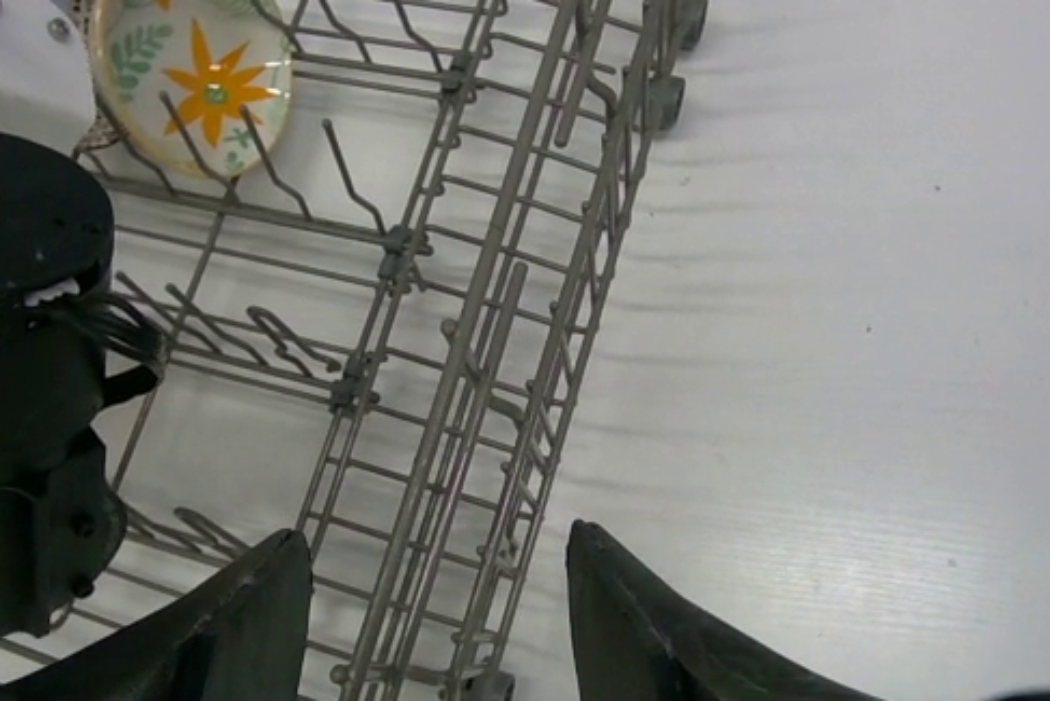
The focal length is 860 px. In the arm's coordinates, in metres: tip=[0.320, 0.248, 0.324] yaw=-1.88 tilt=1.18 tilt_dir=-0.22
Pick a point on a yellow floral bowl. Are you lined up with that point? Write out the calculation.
Yellow floral bowl: at (188, 39)
Where the gripper would land, going straight down: (577, 644)
Gap right in the picture: about -0.193 m
Gap up in the picture: about 0.322 m
Picture right, in the arm's axes = (cos(yaw), sin(yaw)) = (cos(-1.88), sin(-1.88)) = (-0.304, -0.953)
Picture up, in the arm's axes = (-sin(yaw), cos(yaw)) = (0.953, -0.304)
Move = gap right * picture right + gap up * picture up = -0.193 * (-0.304, -0.953) + 0.322 * (0.953, -0.304) = (0.366, 0.086) m
Target = tip + move = (0.320, 0.248) + (0.366, 0.086) = (0.686, 0.334) m
Distance to move = sqrt(0.366^2 + 0.086^2) = 0.376 m
Lined up (within 0.02 m)? 0.376 >= 0.02, so no
